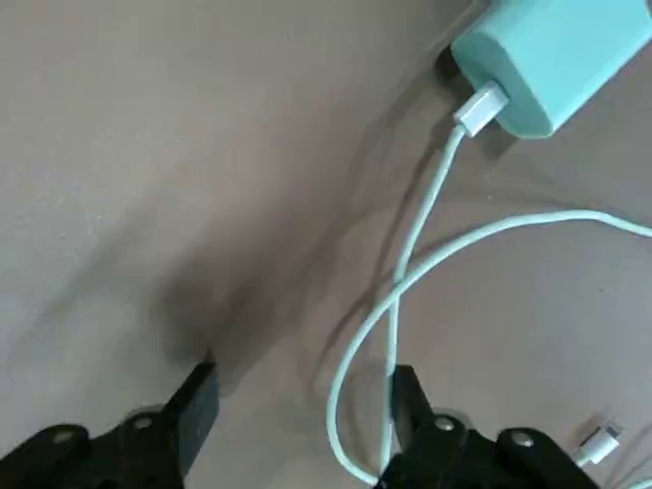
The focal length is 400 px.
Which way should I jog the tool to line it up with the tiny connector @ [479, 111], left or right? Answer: From what I can see, right.
